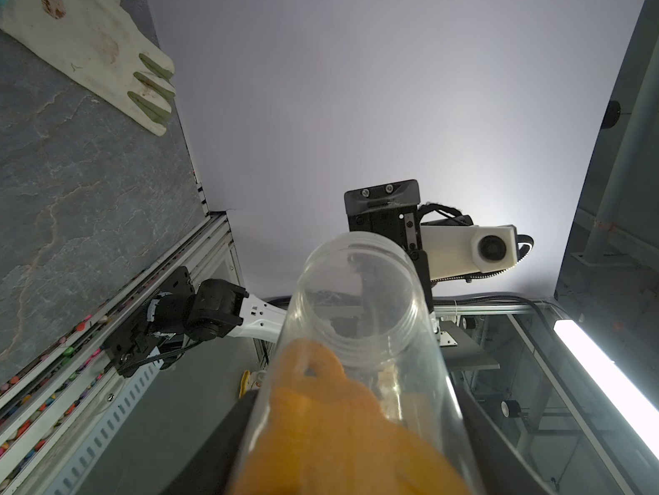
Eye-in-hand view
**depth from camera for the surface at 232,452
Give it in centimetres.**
roughly 7.0 centimetres

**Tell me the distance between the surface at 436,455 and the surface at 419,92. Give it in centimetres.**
roughly 66.0 centimetres

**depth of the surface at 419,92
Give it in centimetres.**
roughly 58.9 centimetres

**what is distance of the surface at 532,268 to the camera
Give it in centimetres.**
roughly 75.0 centimetres

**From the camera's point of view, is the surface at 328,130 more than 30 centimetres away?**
yes

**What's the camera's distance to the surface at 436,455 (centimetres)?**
roughly 6.0 centimetres

